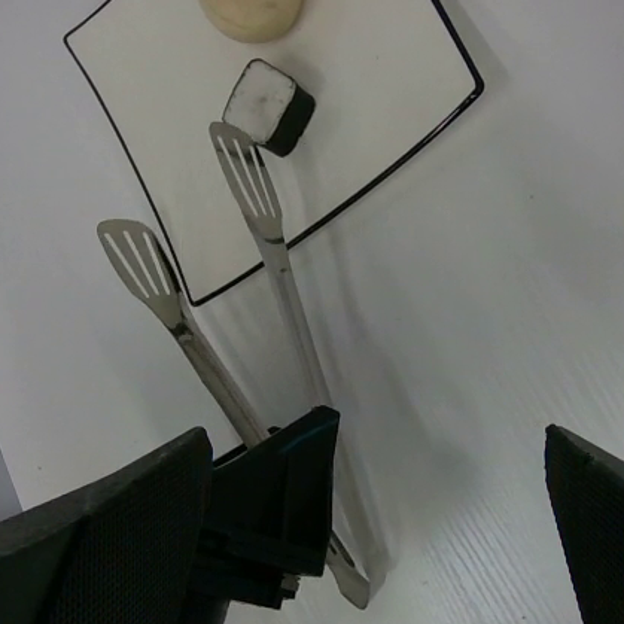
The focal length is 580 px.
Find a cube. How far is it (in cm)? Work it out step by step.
Location: (268, 104)
Edge pixels: (233, 86), (304, 128)
Apparent size = √((304 - 233)² + (128 - 86)²) = 82 px
True size ≈ 4.6 cm
Distance = focal length · true size / apparent size = 580 · 4.6 / 82 = 32.5 cm
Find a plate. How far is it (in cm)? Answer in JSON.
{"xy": [459, 60], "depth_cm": 30.6}
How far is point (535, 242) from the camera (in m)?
0.30
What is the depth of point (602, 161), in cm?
29.1
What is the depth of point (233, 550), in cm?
24.0
